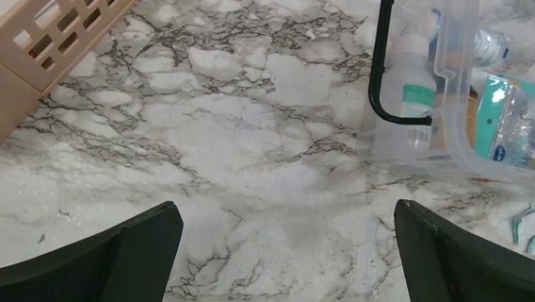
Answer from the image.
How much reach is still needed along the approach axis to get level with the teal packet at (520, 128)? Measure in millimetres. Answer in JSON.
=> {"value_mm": 147}
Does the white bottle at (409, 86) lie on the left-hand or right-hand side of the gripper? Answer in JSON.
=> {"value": "right"}
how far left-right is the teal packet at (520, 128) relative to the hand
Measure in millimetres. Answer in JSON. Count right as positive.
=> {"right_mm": 198}
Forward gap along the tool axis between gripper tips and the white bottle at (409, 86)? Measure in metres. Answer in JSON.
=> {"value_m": 0.145}
